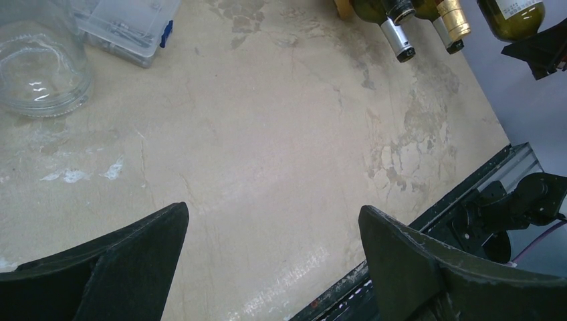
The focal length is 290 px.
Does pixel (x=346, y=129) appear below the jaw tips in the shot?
No.
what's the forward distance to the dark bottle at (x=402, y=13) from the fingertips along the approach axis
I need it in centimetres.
It's 29.6 cm.
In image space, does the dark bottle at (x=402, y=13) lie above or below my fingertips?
In the shot, the dark bottle at (x=402, y=13) is above the fingertips.
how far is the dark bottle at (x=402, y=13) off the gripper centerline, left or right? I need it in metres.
Something like 0.152 m right.
